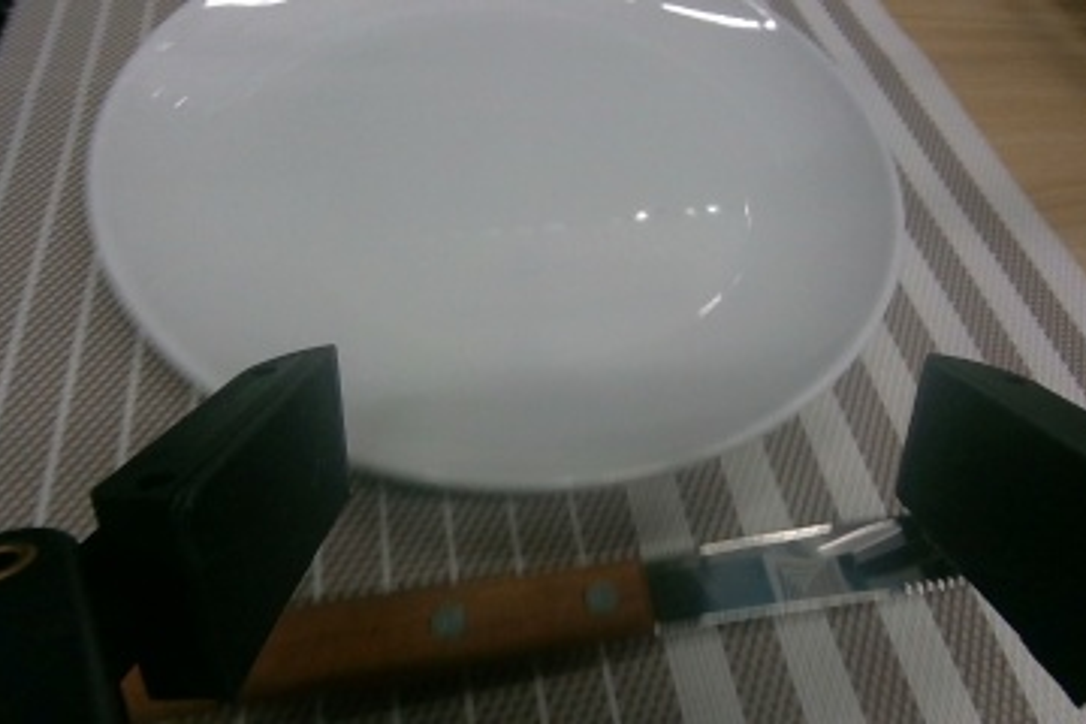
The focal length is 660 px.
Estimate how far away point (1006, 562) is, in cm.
7.8
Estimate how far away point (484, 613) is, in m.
0.115
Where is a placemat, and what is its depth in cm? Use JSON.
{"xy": [963, 288], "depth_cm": 18.2}
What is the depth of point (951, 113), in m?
0.225
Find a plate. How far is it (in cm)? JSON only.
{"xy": [502, 227], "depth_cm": 17.2}
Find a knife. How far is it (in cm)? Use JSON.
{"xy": [559, 604], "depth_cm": 11.7}
